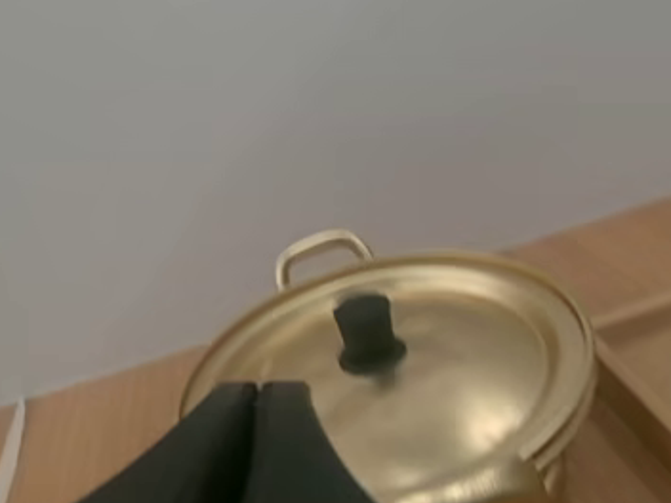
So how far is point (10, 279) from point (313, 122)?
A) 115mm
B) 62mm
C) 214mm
C
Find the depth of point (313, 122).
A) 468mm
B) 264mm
A
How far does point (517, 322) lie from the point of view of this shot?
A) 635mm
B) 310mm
B
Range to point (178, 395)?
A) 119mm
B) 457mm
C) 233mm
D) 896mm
B
